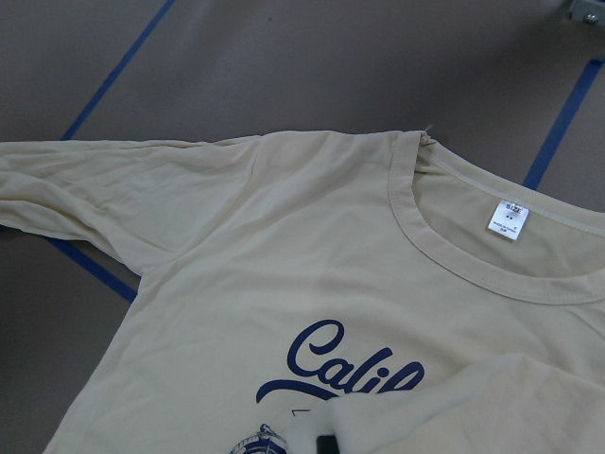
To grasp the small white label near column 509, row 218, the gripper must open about 0.021 m.
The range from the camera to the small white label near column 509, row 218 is 0.314 m.
